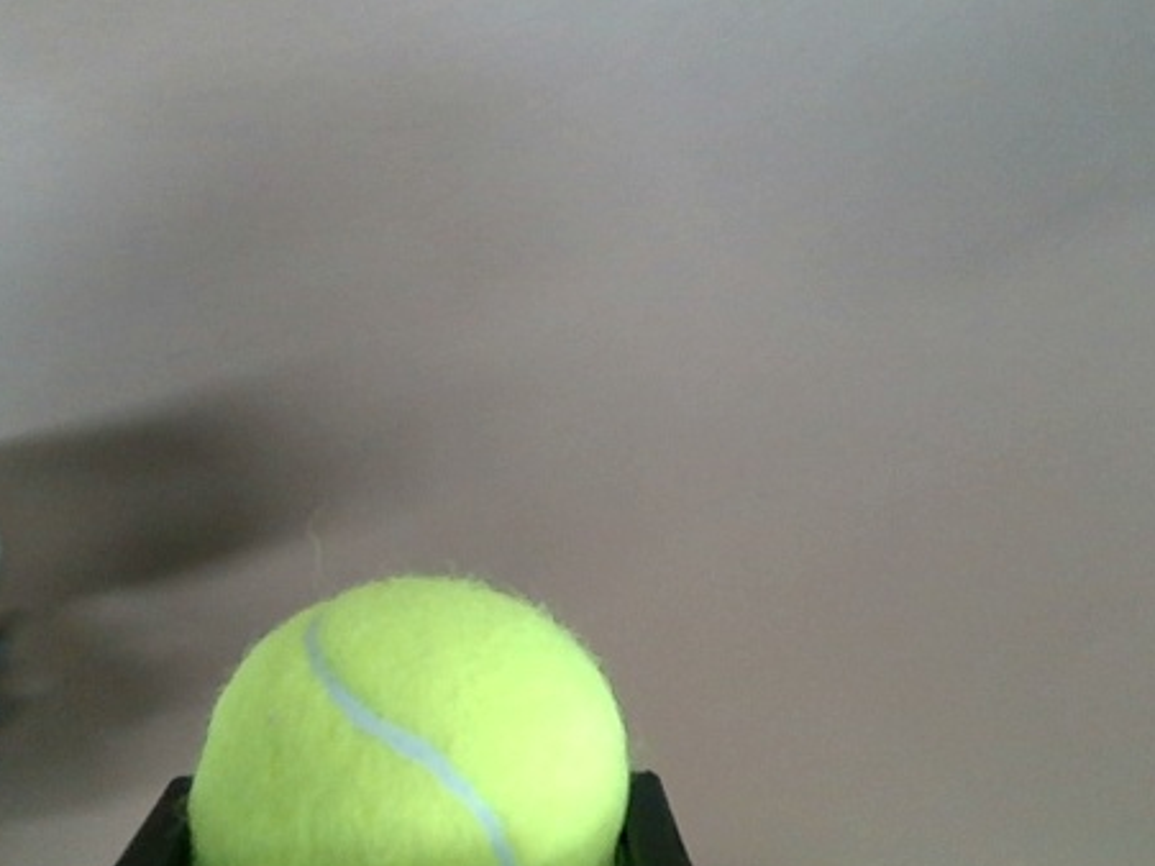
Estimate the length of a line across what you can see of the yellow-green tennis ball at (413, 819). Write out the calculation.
Physical span ≈ 5.8 cm
Edges: (190, 819), (626, 819)
Span in the image = 626 - 190 = 436 px
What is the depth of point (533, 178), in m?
0.379
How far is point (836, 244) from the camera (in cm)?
39.4
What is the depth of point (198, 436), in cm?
41.7
